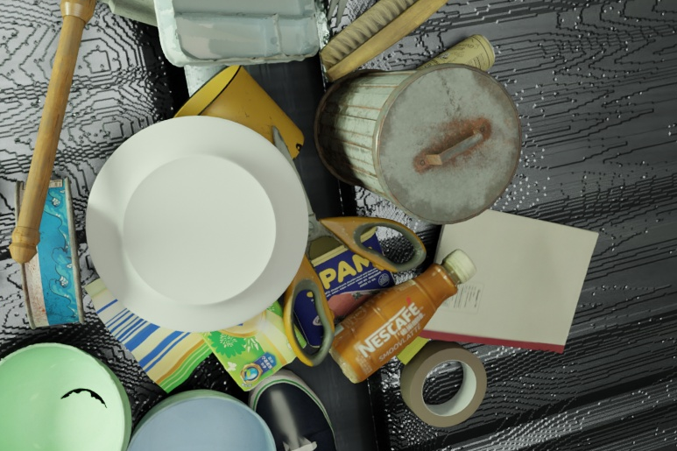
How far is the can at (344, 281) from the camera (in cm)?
82.9
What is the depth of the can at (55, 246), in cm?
70.5
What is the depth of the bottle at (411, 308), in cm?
79.3
